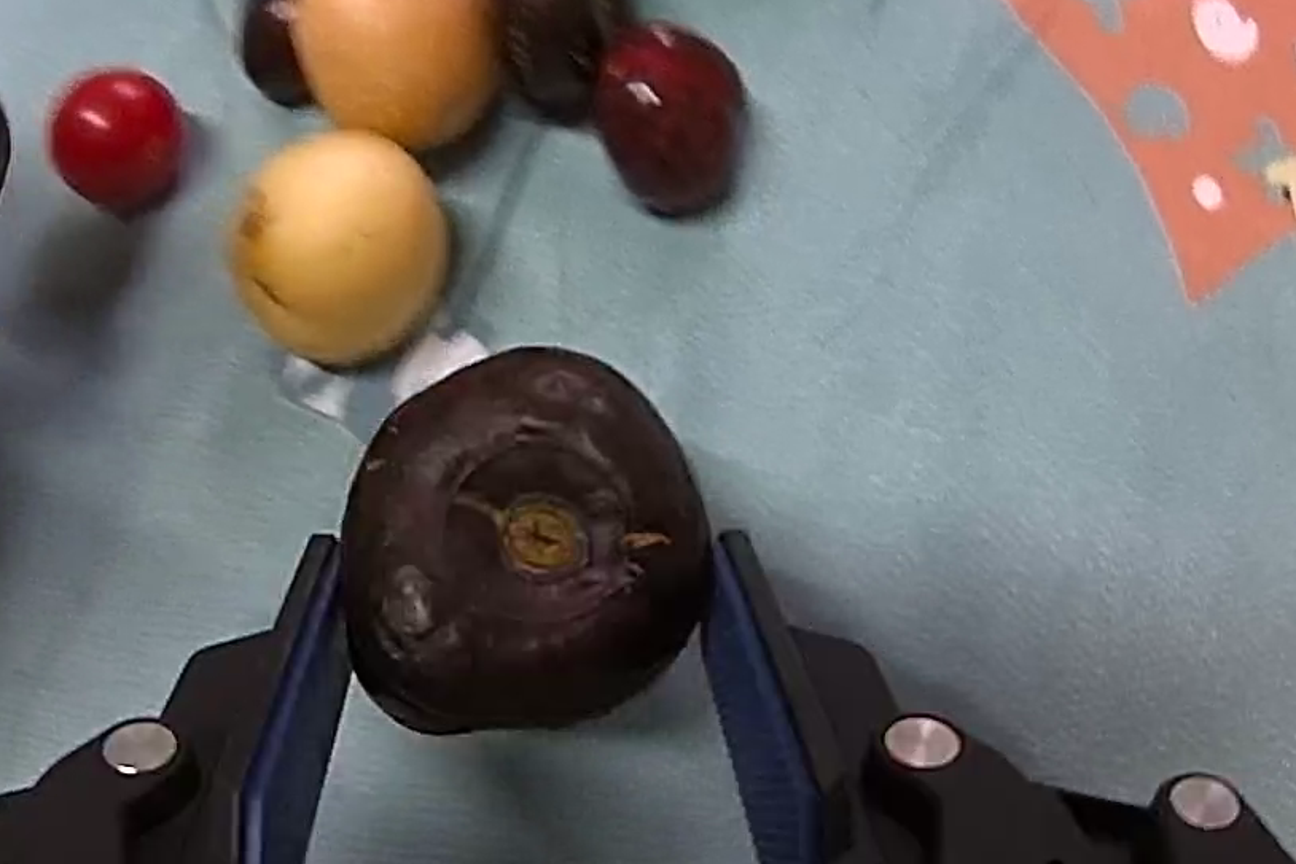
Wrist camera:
### the yellow fruit at (339, 239) vs the dark wrinkled fruit at (526, 519), which is further away
the yellow fruit

### Edge to edge, how wide is the dark wrinkled fruit at (526, 519)? Round it.
about 4 cm

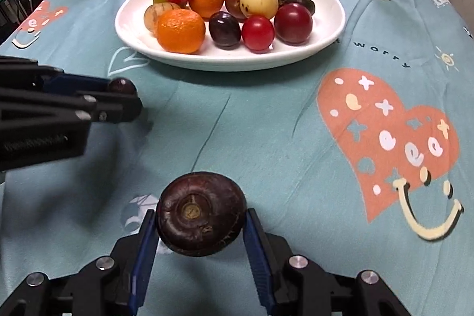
### the dark cherry at (120, 85) vs the dark fruit at (202, 207), which is further away
the dark cherry

### Edge to edge, how wide is the dark fruit at (202, 207)? Round it.
about 4 cm

